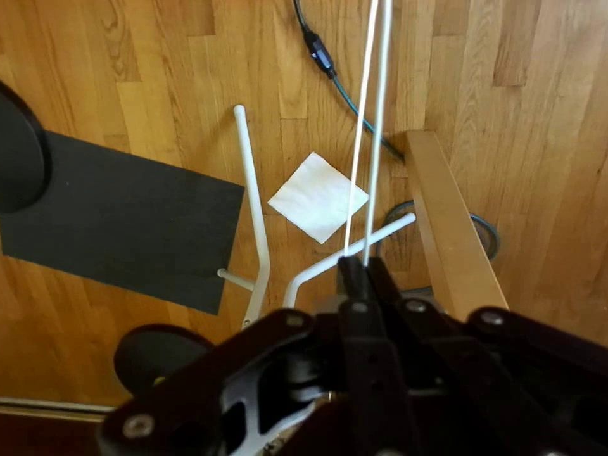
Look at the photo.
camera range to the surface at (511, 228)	1012 millimetres
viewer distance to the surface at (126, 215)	1123 millimetres
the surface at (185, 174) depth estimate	1049 millimetres
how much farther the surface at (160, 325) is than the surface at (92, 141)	263 millimetres
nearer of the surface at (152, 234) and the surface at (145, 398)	the surface at (145, 398)
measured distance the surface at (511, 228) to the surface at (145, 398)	1034 millimetres
